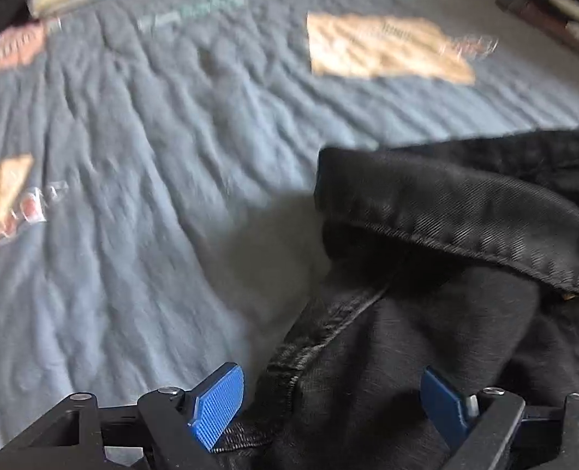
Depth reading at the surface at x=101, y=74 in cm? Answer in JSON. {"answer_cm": 44.2}
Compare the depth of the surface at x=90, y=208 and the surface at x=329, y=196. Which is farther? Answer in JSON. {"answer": "surface at x=90, y=208"}
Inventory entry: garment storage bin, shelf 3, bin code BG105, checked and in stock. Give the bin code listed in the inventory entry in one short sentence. The bin code is BG105.
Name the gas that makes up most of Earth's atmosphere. Nitrogen
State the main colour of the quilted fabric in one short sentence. The quilted fabric is mainly greyish blue.
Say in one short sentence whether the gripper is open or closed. The gripper is open.
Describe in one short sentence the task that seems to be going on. The gripper seems to be handling a garment, perhaps to fold or pick it up.
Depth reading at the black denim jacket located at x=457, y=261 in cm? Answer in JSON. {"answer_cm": 18.9}
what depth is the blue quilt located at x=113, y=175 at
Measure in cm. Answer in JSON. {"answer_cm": 31.5}
